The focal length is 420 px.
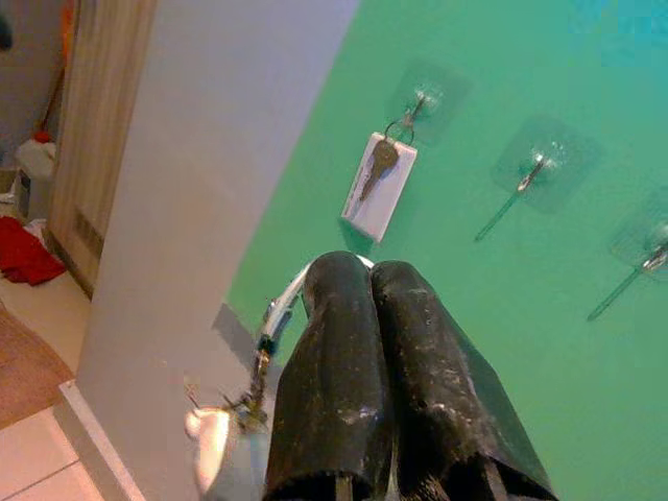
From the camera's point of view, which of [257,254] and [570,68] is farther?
[257,254]

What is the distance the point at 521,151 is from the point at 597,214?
65mm

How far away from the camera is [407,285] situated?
79 millimetres

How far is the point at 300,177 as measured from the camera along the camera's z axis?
0.400 m

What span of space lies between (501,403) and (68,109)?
112.1 cm

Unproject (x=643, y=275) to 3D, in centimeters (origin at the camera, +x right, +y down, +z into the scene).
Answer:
(19.9, 1.9, 26.4)

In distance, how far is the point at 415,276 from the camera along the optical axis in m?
0.085

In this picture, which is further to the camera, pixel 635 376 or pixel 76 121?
pixel 76 121

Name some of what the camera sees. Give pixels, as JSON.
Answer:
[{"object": "key ring", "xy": [280, 309]}]

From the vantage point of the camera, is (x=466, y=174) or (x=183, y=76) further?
(x=183, y=76)

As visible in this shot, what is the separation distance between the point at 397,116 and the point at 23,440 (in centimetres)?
89.6

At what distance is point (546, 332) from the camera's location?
29.8 centimetres

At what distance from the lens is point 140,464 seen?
0.712 m

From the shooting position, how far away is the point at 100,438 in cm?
76.4

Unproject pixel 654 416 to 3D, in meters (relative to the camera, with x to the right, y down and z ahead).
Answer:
(0.210, 0.111, 0.270)

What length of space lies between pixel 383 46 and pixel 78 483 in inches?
34.99

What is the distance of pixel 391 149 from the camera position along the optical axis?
33.2 cm

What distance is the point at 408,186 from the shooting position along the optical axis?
33.9 centimetres
